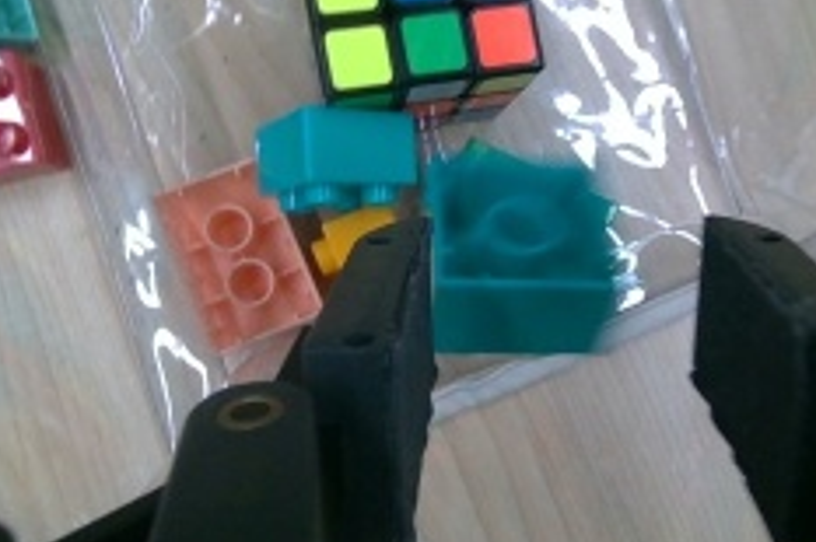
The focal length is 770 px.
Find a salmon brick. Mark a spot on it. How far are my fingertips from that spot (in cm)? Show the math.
Where the fingertips would meet: pixel (563, 268), depth: about 11.2 cm
Salmon brick: pixel (236, 257), depth: about 20.9 cm
Forward = object depth - fingertip depth = 20.9 - 11.2 = 9.7 cm
Right of the fingertips: about -8.2 cm
Down from the fingertips: about 0.3 cm
Distance = sqrt(forward^2 + right^2 + down^2) = sqrt(9.7^2 + (-8.2)^2 + 0.3^2) = 12.7 cm
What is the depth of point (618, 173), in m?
0.25
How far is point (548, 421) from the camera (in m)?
0.24
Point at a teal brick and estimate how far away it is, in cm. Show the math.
Pixel: (330, 155)
Edge pixels: (257, 159), (418, 159)
Apparent size = 418 - 257 = 161 px
True size: about 4.2 cm
Depth = focal length * true size / apparent size = 770 * 4.2 / 161 = 20.1 cm
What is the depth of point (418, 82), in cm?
18.5
